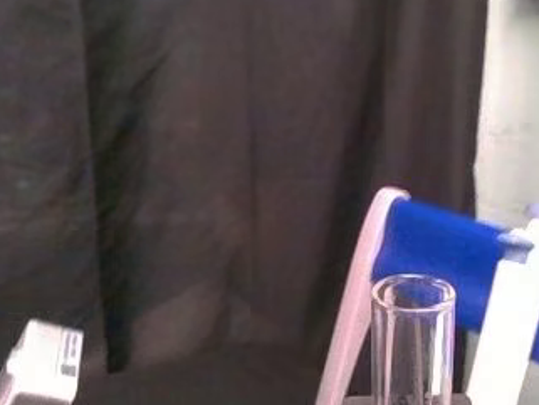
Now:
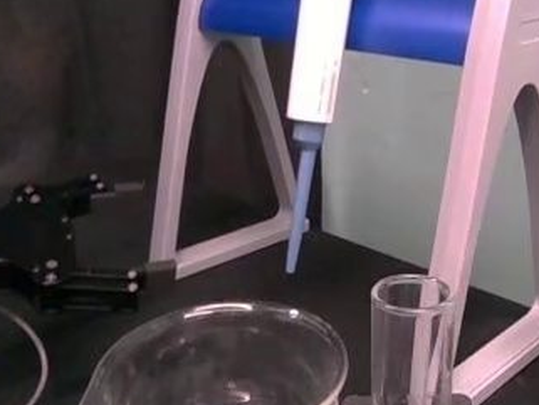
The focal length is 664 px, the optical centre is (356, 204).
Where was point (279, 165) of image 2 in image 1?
hidden
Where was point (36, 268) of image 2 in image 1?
out of view
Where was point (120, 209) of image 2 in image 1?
out of view
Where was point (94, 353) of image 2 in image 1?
out of view
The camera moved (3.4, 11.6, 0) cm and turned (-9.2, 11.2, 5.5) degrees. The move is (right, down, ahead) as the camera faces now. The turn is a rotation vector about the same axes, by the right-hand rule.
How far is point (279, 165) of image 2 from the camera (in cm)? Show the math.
Match in image 1: hidden, so can't triangulate
Depth by eye ≈ 62.3 cm
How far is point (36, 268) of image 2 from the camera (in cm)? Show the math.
Match in image 1: out of view, so can't triangulate
Depth by eye ≈ 35.4 cm
